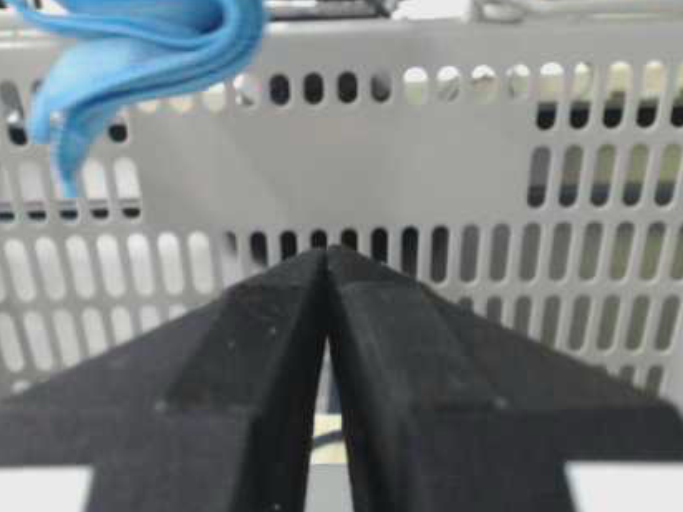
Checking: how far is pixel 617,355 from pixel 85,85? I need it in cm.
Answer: Around 29.4 centimeters.
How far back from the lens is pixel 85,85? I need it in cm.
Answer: Around 33.5 centimeters.
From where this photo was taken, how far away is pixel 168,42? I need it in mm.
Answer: Approximately 333 millimeters.
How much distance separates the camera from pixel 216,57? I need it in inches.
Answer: Depth: 13.2 inches.
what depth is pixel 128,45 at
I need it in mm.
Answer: I'd say 336 millimeters.
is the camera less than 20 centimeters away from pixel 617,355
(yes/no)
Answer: No.
